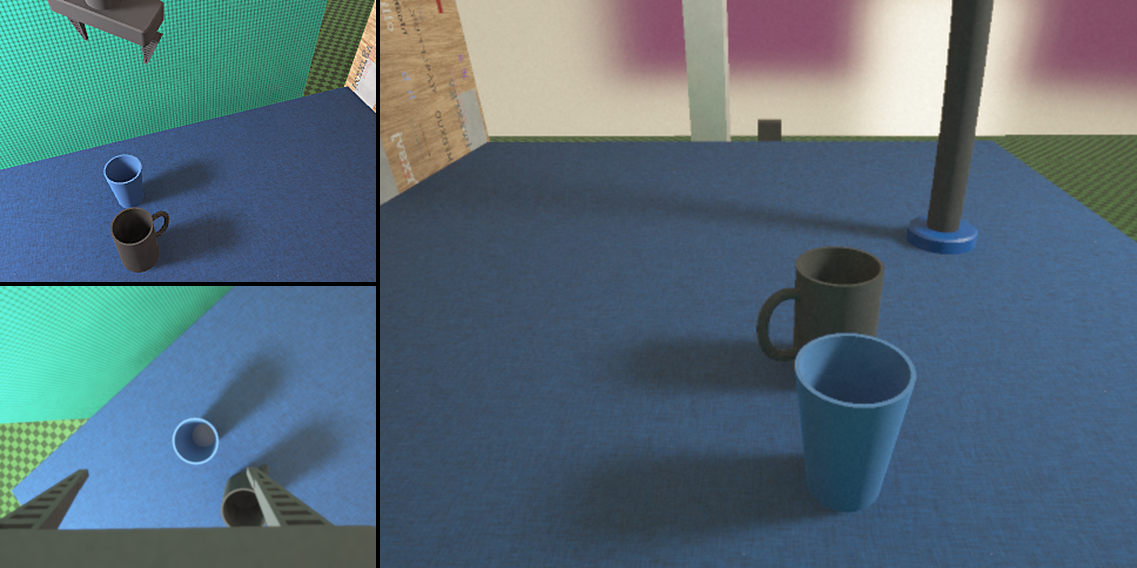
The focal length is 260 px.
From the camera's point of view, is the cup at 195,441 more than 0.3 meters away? Yep.
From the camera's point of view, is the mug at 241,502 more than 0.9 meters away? Nope.
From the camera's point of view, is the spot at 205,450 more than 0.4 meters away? Yep.
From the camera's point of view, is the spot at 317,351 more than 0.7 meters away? Nope.
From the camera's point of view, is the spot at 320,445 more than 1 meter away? Nope.
